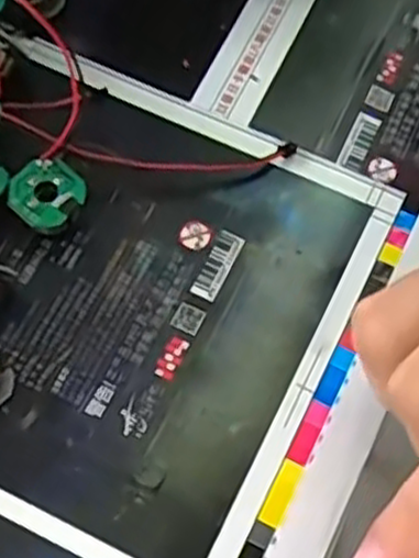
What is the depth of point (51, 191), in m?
0.230
